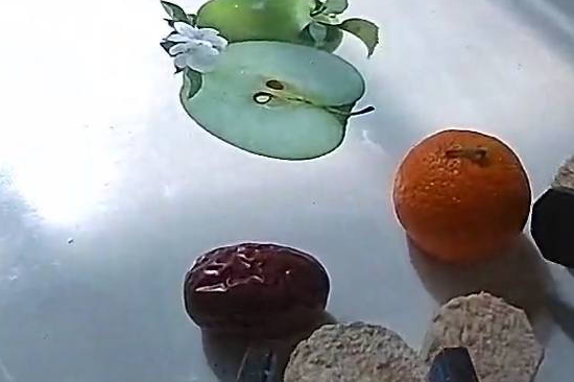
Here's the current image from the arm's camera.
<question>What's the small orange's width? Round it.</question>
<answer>3 centimetres</answer>
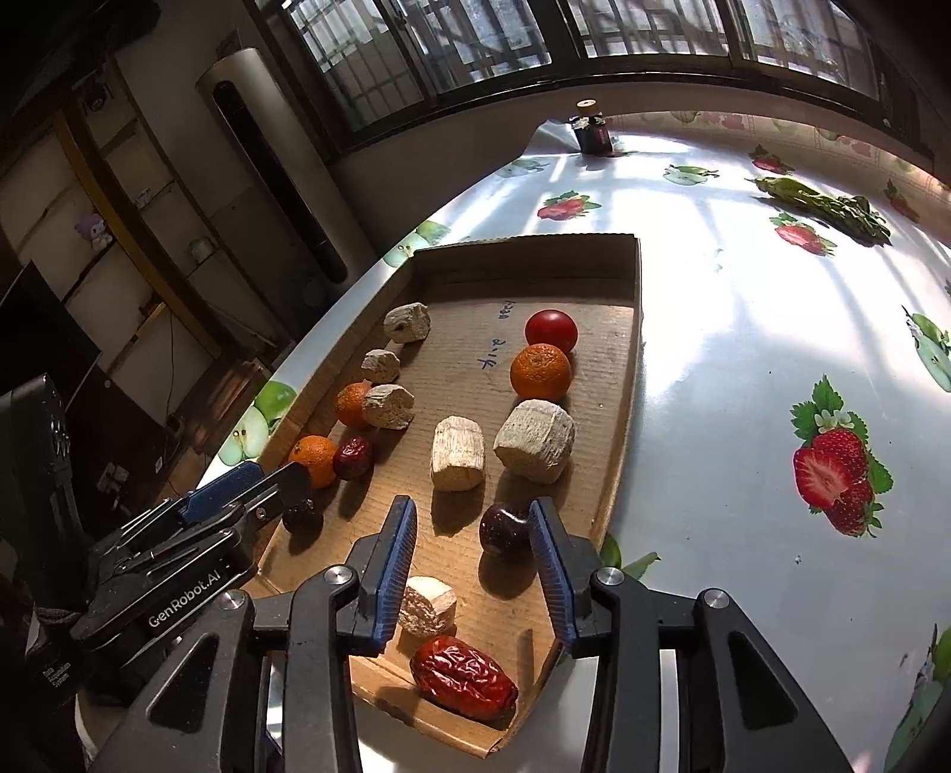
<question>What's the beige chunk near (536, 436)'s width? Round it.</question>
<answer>3 centimetres</answer>
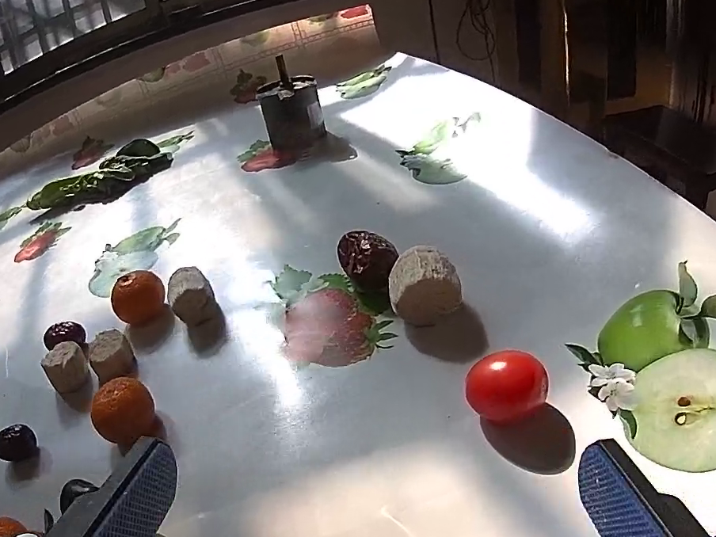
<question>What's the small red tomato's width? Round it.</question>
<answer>3 centimetres</answer>
